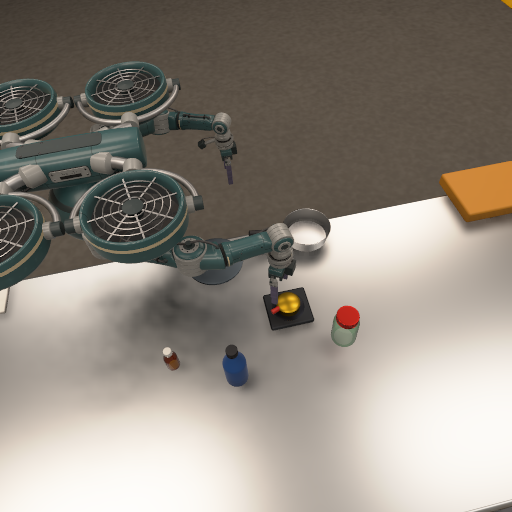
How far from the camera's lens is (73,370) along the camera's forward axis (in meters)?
1.309

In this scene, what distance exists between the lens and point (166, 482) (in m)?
1.112

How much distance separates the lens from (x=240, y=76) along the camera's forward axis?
377.4 centimetres

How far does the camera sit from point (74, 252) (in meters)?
2.686

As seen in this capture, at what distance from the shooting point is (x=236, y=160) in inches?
122.78

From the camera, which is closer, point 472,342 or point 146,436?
point 146,436

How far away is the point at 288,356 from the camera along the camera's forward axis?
1299 mm

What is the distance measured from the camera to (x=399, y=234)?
1.555 meters

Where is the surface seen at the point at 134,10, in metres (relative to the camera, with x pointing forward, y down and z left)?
(4.656, -2.635, 1.304)

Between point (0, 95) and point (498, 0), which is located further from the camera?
point (498, 0)

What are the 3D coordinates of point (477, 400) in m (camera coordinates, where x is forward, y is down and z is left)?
(1.193, 0.397, -0.609)

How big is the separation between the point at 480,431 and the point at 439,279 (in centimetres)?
48.1

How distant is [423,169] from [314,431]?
2.307m

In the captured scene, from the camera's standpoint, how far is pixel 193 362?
1.304 m

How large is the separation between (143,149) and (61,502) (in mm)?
926

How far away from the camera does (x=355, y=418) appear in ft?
3.877

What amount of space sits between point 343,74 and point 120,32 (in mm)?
2325

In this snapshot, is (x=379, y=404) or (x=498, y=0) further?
(x=498, y=0)

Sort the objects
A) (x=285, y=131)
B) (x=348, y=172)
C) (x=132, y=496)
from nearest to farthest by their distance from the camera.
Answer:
(x=132, y=496), (x=348, y=172), (x=285, y=131)

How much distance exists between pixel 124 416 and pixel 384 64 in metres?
3.629

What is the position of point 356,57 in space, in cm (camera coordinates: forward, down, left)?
(385.9, -176.6, -89.4)

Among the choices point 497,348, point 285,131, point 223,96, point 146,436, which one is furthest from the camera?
point 223,96

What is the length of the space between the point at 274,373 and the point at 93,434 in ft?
1.732
